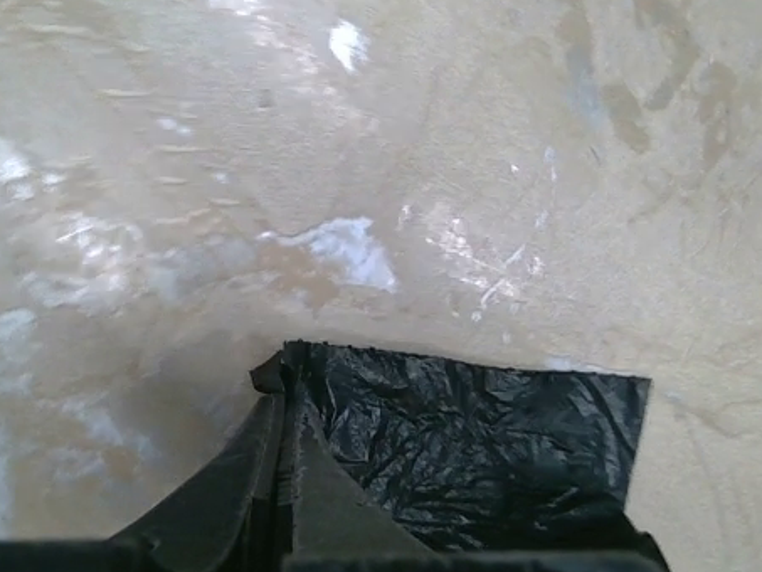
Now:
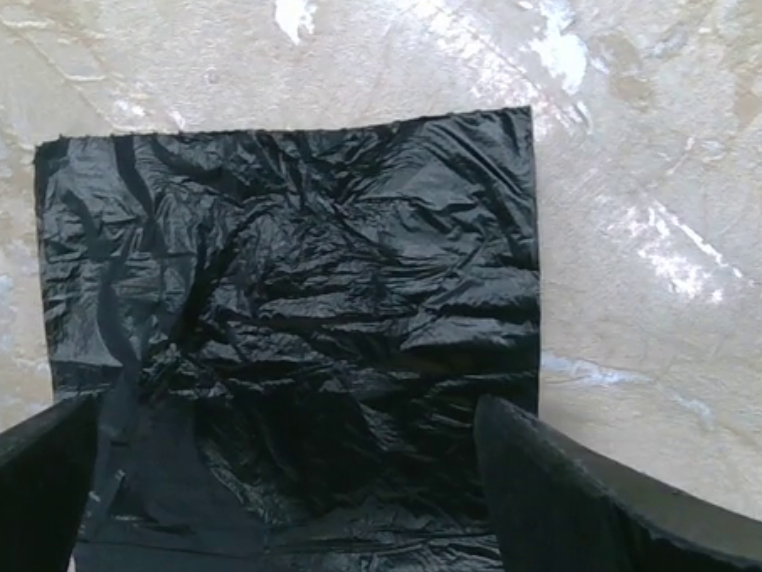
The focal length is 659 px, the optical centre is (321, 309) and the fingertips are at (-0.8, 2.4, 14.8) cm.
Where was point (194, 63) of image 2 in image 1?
[245, 85]
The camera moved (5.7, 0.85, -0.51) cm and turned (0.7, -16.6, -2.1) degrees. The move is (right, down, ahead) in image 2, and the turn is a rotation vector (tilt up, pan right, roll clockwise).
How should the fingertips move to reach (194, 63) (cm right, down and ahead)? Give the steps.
Same point in image 1: (245, 85)
Lens distortion: small
With the camera's turn undone = (245, 85) rotated by (-0.7, 16.6, 2.1) degrees = (446, 93)
Disparity in x = 446 − 194 = 252 px
Pixels from centre = 446 − 321 = 125 px
Depth = (focal length × move right − pixels from centre × move ahead) / disparity = (659 × 5.7 − 125 × (-0.51)) / 252 = (3756.3 − (-63.75)) / 252 = 3820.05 / 252 = 15.2 cm
Right of the camera = (x − centre x) × depth / focal length = (194 − 321) × 15.2 / 659 = -2.9 cm
Down from the camera = (y − centre y) × depth / focal length = (63 − 309) × 15.2 / 659 = -5.7 cm
From the fingertips = (right, down, depth) − fingertips = (-2.9, -5.7, 15.2) − (-0.8, 2.4, 14.8) = (-2.1, -8.1, 0.4) cm
Between the fingers? no
